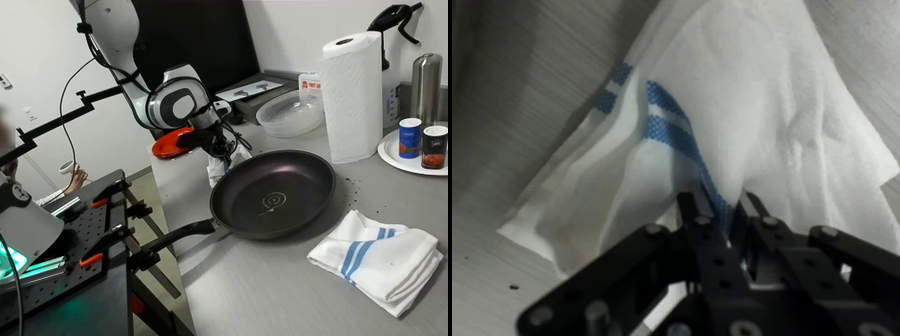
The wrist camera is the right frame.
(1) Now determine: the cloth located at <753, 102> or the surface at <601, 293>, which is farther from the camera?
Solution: the cloth located at <753, 102>
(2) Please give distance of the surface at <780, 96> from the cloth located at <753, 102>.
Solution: approx. 1.3 cm
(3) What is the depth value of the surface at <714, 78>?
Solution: approx. 14.3 cm
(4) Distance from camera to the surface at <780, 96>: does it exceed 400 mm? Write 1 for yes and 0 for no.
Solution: 0
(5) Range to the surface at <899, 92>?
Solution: approx. 16.2 cm
